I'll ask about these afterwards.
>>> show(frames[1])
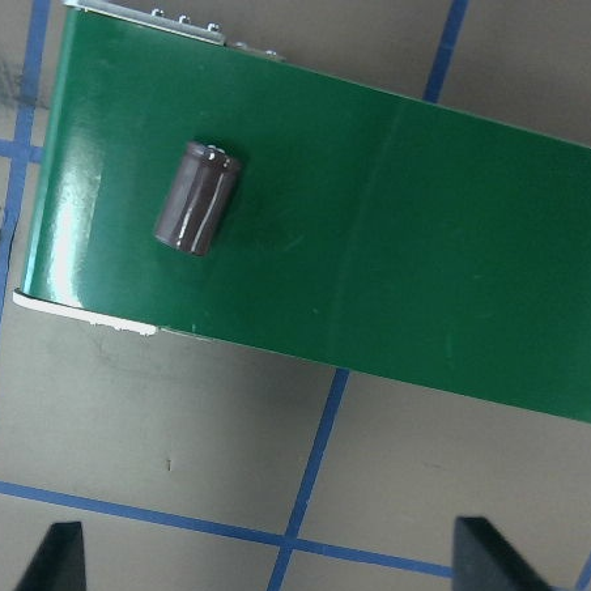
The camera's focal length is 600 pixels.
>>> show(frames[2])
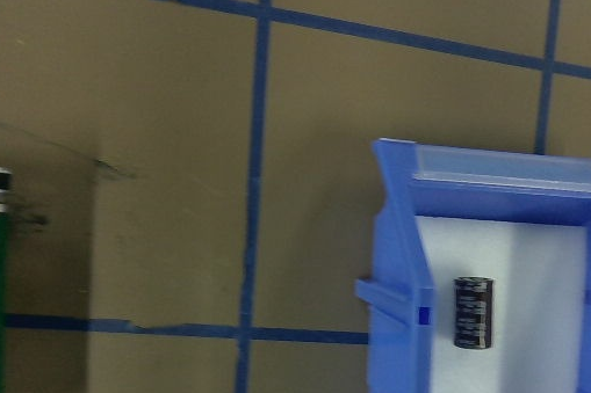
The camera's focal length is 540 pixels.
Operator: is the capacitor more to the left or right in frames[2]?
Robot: right
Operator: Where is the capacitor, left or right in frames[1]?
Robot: left
